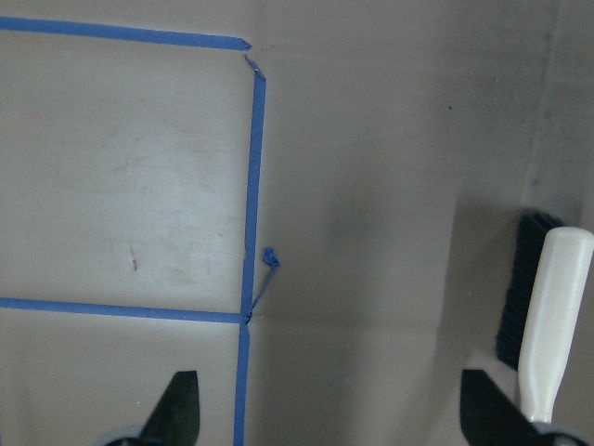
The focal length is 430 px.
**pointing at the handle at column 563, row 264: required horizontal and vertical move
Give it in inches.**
7.9 in to the right, then 0.2 in up.

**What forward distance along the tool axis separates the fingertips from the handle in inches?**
7.3 in.

